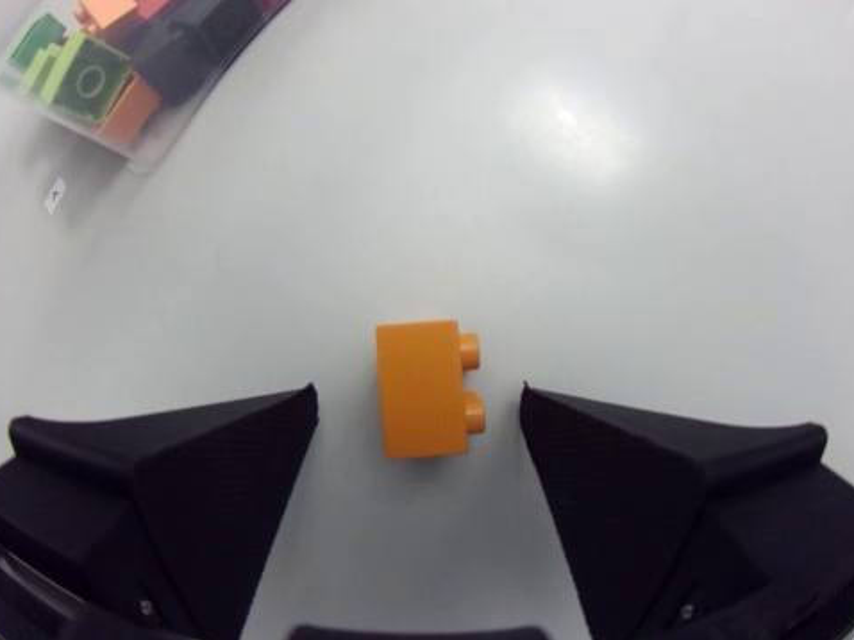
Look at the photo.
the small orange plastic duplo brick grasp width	0.8 inches
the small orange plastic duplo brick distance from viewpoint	3.6 inches
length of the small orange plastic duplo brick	1.3 inches
